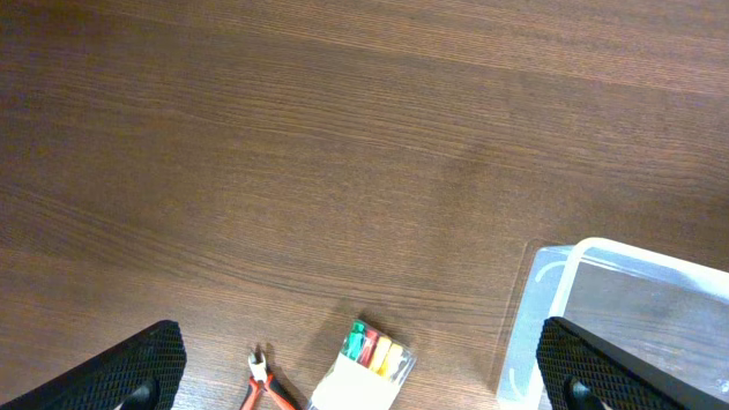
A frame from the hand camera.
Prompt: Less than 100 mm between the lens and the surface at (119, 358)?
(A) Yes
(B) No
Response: (A)

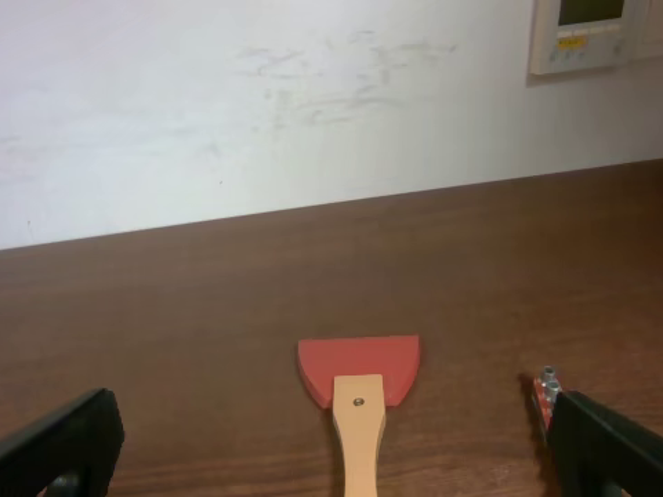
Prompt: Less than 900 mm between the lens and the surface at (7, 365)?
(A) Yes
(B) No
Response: (A)

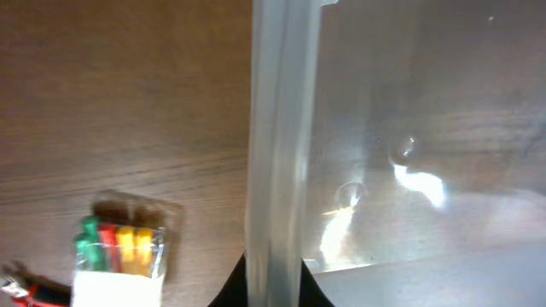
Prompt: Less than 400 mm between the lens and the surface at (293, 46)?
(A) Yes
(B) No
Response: (A)

